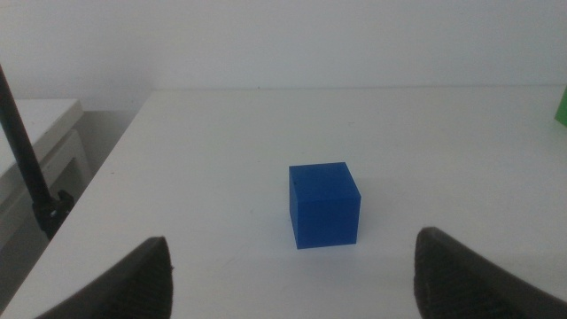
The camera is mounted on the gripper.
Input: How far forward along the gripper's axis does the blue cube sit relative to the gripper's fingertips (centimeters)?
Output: 19 cm.
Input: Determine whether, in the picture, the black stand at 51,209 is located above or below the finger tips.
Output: Above.
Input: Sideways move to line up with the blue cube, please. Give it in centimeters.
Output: 3 cm to the right.
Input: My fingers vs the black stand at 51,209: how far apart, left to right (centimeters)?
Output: 27 cm to the left.
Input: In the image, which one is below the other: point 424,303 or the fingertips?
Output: Point 424,303.
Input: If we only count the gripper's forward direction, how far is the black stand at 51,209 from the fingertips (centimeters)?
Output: 31 cm.
